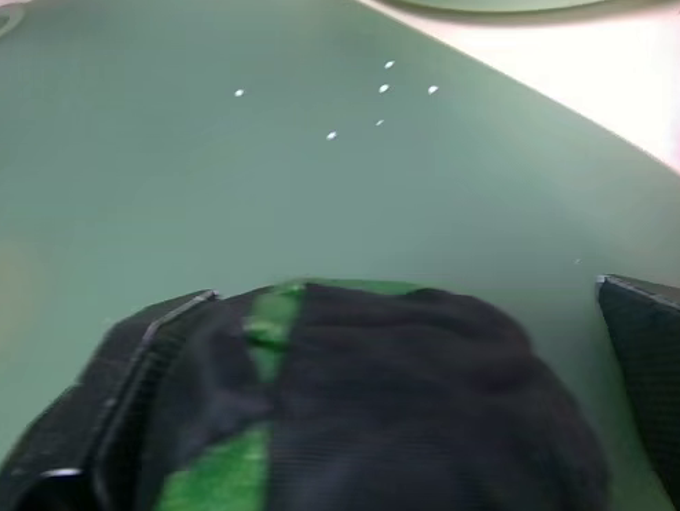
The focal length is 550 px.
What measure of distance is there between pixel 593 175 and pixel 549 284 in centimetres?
3.2

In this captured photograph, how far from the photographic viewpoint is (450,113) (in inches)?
5.66

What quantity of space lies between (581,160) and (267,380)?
9.7cm

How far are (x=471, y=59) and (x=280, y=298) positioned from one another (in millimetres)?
112

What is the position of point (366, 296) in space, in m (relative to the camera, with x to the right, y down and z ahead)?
(0.004, 0.006, 0.077)

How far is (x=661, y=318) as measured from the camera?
7.5 centimetres

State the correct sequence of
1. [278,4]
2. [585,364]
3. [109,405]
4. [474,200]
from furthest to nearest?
[278,4] → [474,200] → [585,364] → [109,405]

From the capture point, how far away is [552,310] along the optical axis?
0.102 metres

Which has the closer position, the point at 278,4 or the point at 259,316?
the point at 259,316

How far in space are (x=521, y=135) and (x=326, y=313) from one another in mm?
85

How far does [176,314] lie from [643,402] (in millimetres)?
70

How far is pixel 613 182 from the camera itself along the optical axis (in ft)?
0.387

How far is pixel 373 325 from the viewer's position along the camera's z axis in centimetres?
7.0

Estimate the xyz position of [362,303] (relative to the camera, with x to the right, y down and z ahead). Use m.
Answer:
(0.003, 0.007, 0.075)

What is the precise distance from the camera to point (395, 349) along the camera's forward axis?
0.066 metres

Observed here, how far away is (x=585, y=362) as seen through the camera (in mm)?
94

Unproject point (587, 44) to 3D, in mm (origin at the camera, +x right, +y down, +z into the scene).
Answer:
(67, -57, 147)

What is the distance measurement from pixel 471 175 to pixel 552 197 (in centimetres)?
1.9

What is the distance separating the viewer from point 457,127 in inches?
5.50

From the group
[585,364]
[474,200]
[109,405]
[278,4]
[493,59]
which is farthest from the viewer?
[278,4]

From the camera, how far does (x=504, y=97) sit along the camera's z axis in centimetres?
14.3

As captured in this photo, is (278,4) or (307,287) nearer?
(307,287)

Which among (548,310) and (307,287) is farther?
(548,310)
